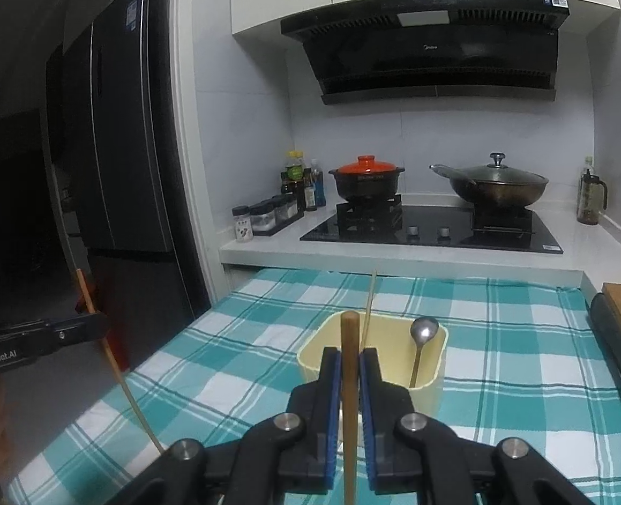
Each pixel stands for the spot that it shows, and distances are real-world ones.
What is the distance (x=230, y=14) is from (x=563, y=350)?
134.0cm

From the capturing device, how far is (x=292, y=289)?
80.4cm

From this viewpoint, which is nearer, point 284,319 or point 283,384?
point 283,384

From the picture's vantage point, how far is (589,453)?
0.235 metres

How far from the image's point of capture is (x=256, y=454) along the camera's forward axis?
0.065m

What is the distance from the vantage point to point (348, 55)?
99.5 centimetres

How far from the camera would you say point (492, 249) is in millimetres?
740

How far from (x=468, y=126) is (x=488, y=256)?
0.627 metres

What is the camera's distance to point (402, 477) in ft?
0.199

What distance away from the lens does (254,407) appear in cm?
45.0

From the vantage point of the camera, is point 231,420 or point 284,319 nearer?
point 231,420

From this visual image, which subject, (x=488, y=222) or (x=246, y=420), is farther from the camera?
(x=488, y=222)

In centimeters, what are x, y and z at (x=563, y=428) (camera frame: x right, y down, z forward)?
(32.4, 22.9, 28.8)

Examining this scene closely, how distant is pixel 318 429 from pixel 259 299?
28.40 inches

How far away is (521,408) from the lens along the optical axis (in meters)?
0.347

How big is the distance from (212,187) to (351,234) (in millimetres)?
450

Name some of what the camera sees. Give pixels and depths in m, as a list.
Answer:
- spoon (423, 330): 0.376 m
- cream utensil holder (427, 392): 0.293 m
- dark fridge (118, 166): 1.064 m
- lidded wok (497, 183): 0.744 m
- hob (427, 231): 0.910 m
- red-lidded pot (366, 177): 0.974 m

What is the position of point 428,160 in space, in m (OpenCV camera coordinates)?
(0.451, -0.362, 1.186)
